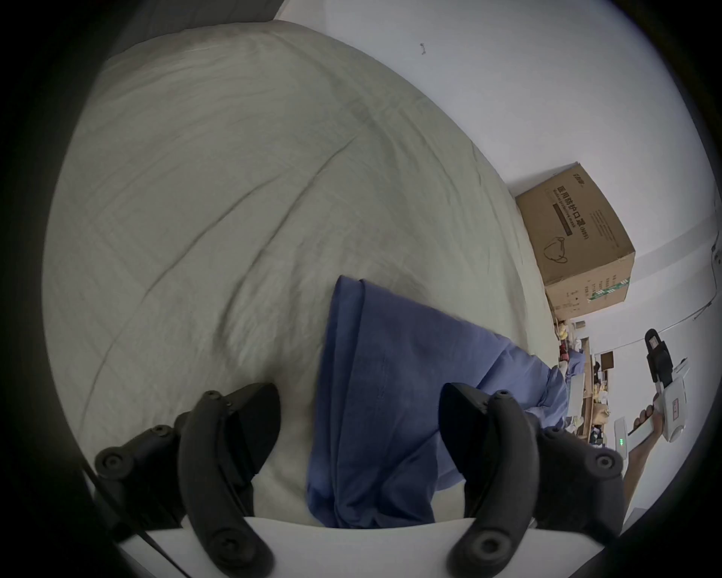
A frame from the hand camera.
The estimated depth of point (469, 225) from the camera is 0.282 metres.
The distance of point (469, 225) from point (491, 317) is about 0.136 metres.
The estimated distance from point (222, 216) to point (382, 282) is 0.111 metres.
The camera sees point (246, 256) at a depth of 0.101 metres.
